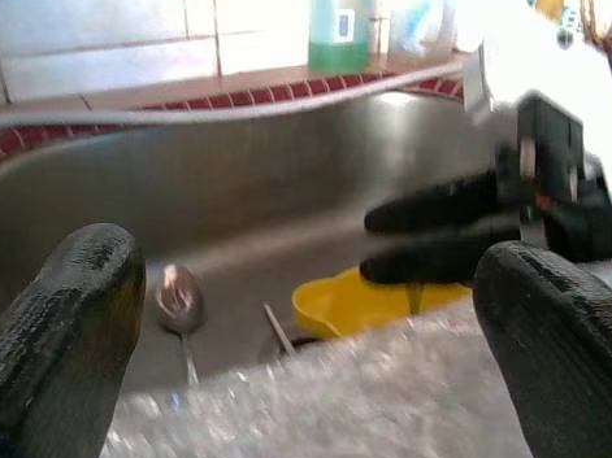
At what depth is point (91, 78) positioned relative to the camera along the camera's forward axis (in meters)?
0.451

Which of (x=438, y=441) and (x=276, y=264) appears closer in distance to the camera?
(x=438, y=441)

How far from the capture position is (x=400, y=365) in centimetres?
11.9

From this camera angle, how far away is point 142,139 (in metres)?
0.407

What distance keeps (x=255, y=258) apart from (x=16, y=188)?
21.9 centimetres

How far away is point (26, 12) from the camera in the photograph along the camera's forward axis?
1.330ft

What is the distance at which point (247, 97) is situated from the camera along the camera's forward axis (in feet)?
1.498

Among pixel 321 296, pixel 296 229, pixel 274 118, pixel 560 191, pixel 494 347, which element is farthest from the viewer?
pixel 296 229

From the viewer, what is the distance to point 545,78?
189 mm

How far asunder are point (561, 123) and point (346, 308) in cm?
22.4

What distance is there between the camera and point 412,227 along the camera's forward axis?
0.824 ft

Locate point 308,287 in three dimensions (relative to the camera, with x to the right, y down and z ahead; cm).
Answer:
(0.2, 4.4, 38.8)

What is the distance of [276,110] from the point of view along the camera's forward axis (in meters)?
0.444

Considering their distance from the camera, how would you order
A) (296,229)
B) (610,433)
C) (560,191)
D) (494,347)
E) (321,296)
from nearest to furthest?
1. (610,433)
2. (494,347)
3. (560,191)
4. (321,296)
5. (296,229)

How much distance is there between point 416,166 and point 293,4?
0.207 metres

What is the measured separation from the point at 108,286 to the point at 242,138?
1.257ft

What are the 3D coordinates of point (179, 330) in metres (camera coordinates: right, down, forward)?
(-0.102, 0.082, 0.414)

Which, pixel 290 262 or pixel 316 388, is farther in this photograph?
pixel 290 262

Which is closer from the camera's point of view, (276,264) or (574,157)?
(574,157)

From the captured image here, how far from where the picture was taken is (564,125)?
0.182 metres

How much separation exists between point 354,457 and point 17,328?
71 mm

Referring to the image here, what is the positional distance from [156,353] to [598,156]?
0.326 m

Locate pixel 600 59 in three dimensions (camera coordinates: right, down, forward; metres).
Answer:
(0.109, -0.063, 0.199)
